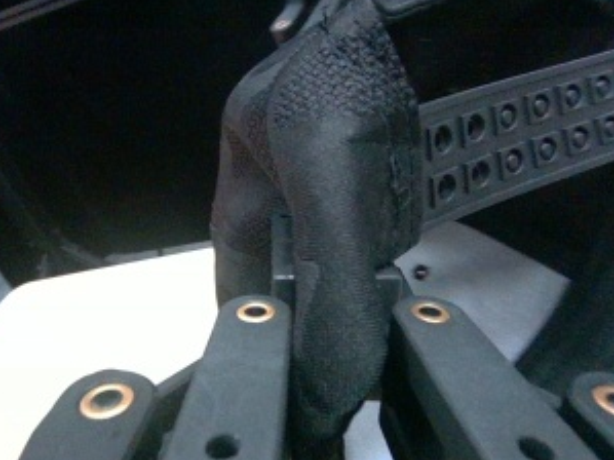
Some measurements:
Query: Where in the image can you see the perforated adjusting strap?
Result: 541,136
